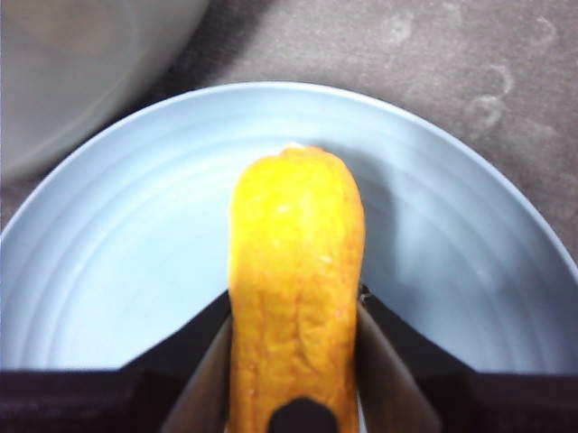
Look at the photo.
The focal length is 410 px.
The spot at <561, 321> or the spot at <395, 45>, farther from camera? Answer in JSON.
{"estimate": "spot at <395, 45>"}
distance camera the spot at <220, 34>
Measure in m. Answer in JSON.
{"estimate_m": 0.168}
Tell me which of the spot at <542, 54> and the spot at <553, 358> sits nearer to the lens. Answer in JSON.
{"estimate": "spot at <553, 358>"}
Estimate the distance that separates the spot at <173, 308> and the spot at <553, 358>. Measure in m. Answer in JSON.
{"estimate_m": 0.119}
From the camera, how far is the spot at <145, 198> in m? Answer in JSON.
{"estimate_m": 0.150}
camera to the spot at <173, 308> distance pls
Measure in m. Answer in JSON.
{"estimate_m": 0.145}
